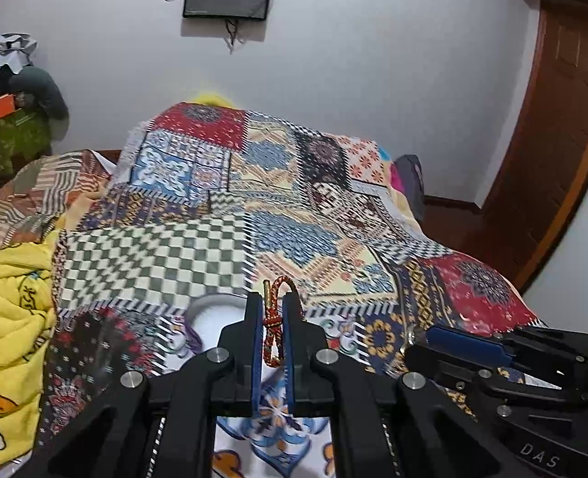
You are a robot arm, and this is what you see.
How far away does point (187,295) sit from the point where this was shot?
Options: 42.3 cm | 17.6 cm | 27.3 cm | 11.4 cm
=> 27.3 cm
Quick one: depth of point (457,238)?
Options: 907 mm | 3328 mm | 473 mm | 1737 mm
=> 1737 mm
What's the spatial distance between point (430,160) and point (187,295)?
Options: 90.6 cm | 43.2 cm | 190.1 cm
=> 190.1 cm
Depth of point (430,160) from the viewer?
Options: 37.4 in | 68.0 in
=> 68.0 in
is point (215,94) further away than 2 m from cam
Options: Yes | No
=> No
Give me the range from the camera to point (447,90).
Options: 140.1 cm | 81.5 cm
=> 140.1 cm
